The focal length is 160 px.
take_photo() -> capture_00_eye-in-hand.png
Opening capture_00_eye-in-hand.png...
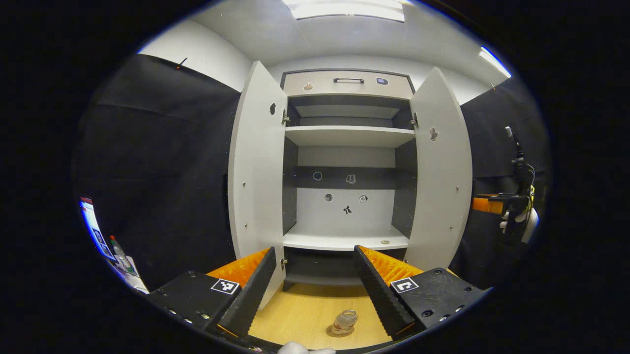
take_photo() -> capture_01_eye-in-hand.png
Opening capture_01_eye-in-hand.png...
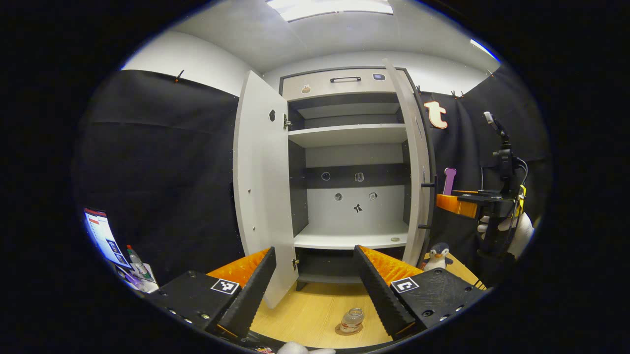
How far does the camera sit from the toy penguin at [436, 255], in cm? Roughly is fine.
46
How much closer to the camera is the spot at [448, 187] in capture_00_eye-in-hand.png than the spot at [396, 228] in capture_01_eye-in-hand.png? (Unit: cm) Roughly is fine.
32
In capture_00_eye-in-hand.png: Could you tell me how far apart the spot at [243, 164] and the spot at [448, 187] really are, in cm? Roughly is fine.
45
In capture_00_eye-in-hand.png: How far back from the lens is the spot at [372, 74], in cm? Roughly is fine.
44
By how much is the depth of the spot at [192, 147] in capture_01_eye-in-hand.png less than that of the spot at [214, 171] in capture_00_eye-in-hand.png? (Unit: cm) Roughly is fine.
15
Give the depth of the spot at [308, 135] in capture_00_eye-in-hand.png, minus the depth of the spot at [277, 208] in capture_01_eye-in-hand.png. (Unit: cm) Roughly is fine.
12
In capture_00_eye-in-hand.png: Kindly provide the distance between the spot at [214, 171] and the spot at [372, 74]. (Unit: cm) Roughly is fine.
98
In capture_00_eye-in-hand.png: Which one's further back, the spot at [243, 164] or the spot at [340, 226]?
spot at [340, 226]
